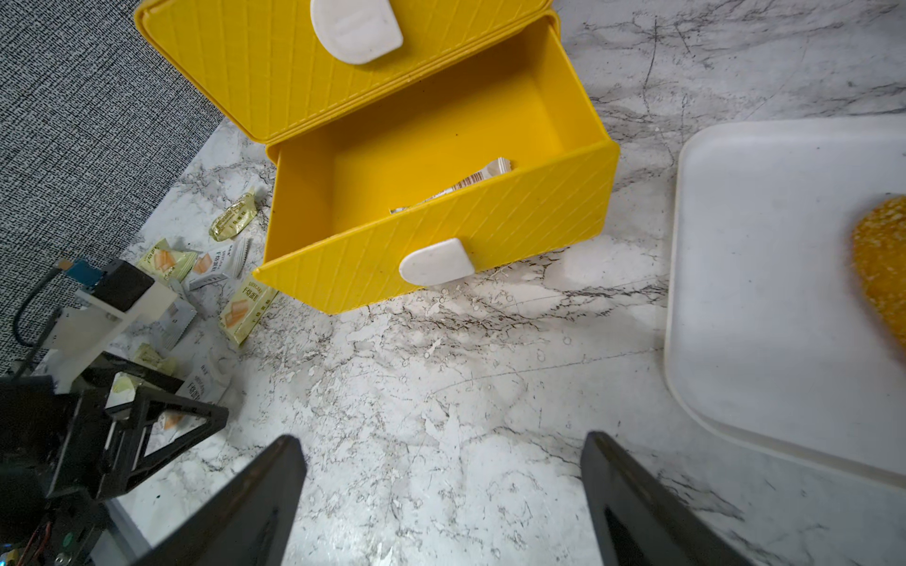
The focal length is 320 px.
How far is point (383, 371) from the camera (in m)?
0.28
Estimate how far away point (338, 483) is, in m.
0.25
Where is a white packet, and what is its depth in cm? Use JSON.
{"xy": [218, 266], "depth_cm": 41.2}
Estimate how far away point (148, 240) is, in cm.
53.6
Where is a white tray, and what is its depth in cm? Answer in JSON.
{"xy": [788, 362], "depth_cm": 18.9}
